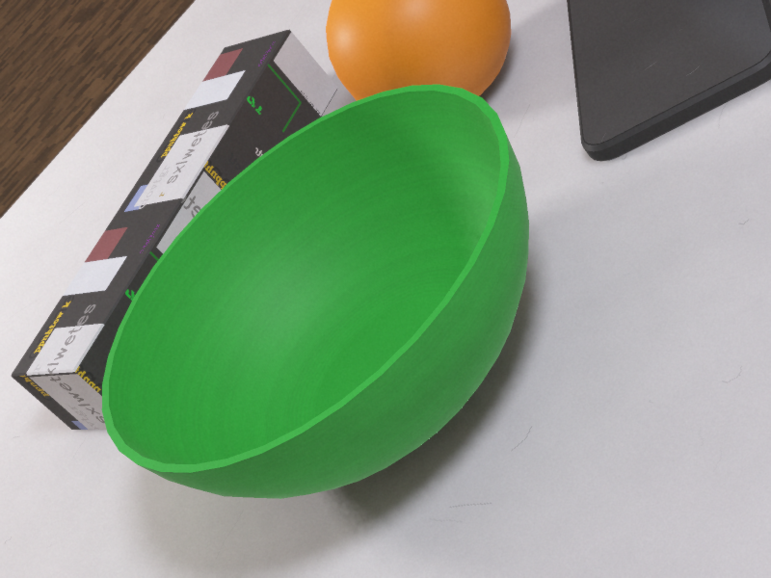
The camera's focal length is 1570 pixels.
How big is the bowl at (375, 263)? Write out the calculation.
Actual size ≈ 15.0 cm
Edge pixels: (162, 477), (506, 134)
Apparent size = √((506 − 162)² + (477 − 134)²) = 486 px
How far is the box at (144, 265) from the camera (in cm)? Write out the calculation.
Actual size ≈ 19.9 cm
Edge pixels: (47, 407), (300, 42)
Apparent size = √((300 − 47)² + (407 − 42)²) = 444 px
Depth = focal length × actual size ÷ apparent size = 1570 × 19.9 ÷ 444 = 70.4 cm
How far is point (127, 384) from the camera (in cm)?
54.4
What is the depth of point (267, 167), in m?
0.583
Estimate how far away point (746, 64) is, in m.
0.533
